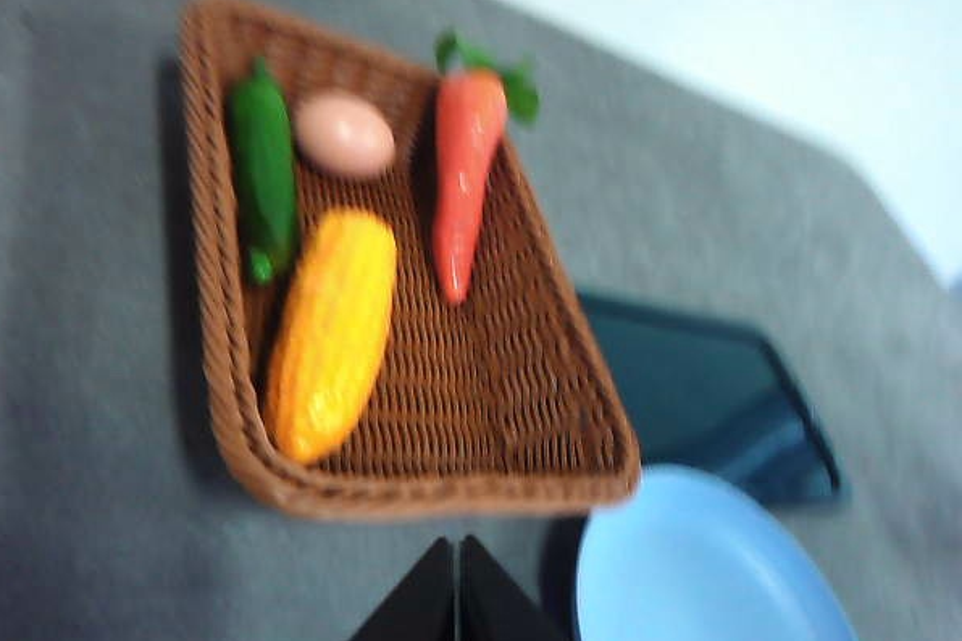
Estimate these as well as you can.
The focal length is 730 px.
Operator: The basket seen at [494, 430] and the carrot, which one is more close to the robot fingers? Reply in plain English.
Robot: The nearer one: the basket.
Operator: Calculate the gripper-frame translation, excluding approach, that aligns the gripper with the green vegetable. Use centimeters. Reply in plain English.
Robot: You'd go 9.8 centimetres to the left and 4.5 centimetres up.
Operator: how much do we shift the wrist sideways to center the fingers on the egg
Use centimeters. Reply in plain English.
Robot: My estimate is 6.6 centimetres to the left.
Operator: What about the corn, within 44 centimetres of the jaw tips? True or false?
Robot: true
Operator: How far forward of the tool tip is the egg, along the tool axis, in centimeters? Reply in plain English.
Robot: Approximately 34.6 centimetres.
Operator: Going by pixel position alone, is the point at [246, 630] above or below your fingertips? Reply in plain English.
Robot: In the picture, the point at [246, 630] is below the fingertips.
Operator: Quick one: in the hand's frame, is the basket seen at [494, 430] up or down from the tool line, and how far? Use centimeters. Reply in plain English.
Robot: The up/down move of the end effector in its own frame that lines it up with the basket seen at [494, 430] is 9.4 centimetres down.
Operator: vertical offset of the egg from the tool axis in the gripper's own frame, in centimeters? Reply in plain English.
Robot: Approximately 5.5 centimetres up.
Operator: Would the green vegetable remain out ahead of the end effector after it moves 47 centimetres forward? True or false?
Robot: false
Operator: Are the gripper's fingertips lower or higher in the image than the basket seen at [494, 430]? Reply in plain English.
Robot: In the image, the gripper's fingertips appear lower than the basket seen at [494, 430].
